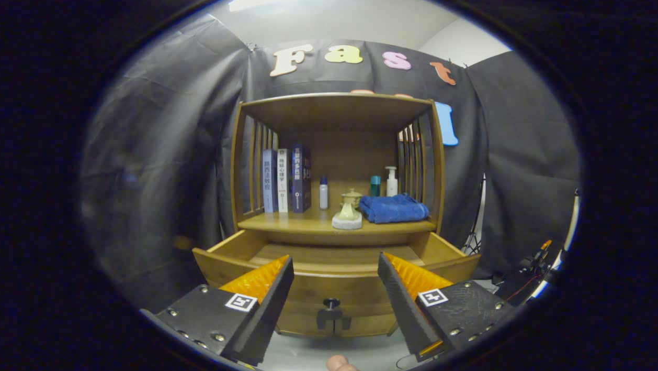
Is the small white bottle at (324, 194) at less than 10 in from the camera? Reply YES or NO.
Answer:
NO
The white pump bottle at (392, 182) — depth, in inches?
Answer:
About 24.9 in from the camera.
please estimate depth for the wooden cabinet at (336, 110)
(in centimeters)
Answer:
It's roughly 48.1 cm from the lens.
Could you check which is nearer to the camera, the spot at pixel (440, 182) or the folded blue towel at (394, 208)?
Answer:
I'd say the spot at pixel (440, 182).
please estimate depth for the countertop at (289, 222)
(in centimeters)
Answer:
Somewhere near 44.6 cm.
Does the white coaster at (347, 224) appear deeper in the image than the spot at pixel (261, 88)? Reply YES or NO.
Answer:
NO
